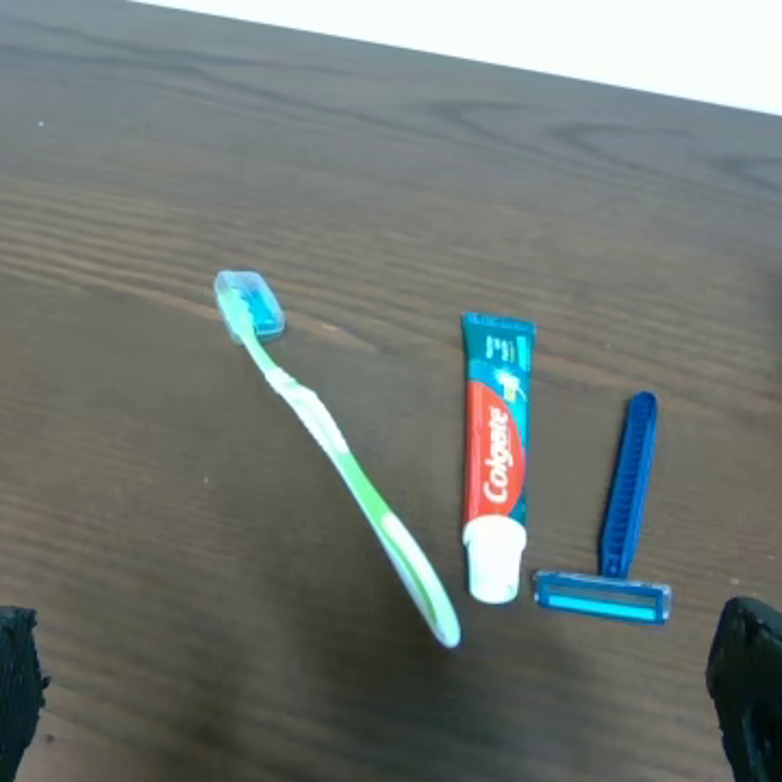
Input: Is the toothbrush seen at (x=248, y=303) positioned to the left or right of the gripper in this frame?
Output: Left.
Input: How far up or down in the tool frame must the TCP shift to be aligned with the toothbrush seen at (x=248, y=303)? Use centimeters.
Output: 3.2 centimeters down.
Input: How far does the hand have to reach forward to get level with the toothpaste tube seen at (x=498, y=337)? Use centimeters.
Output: 22.5 centimeters.
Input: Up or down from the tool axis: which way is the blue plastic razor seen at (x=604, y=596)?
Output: Down.
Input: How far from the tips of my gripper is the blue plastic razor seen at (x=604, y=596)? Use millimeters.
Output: 173 millimeters.
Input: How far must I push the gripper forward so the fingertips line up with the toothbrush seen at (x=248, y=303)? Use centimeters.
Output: 23.2 centimeters.
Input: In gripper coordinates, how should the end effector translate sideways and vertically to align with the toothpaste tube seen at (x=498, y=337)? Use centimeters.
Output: 6.2 centimeters to the right, then 4.5 centimeters down.
